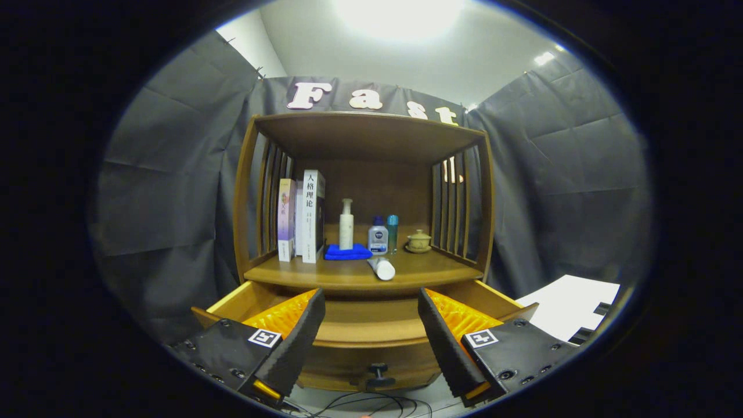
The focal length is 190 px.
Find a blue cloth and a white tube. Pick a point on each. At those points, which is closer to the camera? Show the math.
Blue cloth: pixel (357, 253), depth ≈ 53.0 cm
White tube: pixel (383, 267), depth ≈ 36.3 cm
Depths: 36.3 < 53.0
Closer: white tube
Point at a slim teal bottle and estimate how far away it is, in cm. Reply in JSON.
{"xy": [393, 216], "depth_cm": 60.7}
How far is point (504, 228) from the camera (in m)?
0.968
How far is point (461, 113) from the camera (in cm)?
129.2
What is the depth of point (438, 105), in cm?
124.5
